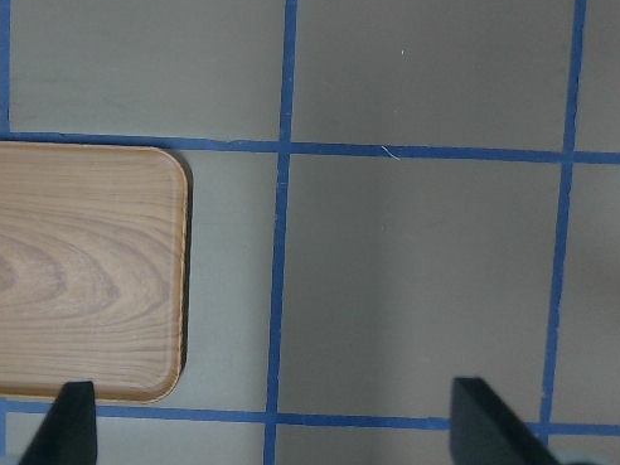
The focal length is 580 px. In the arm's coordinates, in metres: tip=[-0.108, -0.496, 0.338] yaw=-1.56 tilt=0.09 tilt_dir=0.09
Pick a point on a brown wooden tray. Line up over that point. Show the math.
Brown wooden tray: pixel (0, 267)
Where the gripper would land: (244, 240)
Offset right in the picture ≈ -0.214 m
Offset up in the picture ≈ -0.020 m
Picture right, in the arm's axes = (cos(yaw), sin(yaw)) = (cos(-1.56), sin(-1.56)) = (0.011, -1.000)
Picture up, in the arm's axes = (-sin(yaw), cos(yaw)) = (1.000, 0.011)
Move = offset right × picture right + offset up × picture up = -0.214 × (0.011, -1.000) + (-0.020) × (1.000, 0.011) = (-0.022, 0.214) m
Goal = tip + move = (-0.108, -0.496) + (-0.022, 0.214) = (-0.130, -0.282) m
Distance to move = √((-0.022)² + 0.214²) = 0.215 m
Lined up before moving (within 0.02 m)? 0.215 ≥ 0.02, so no
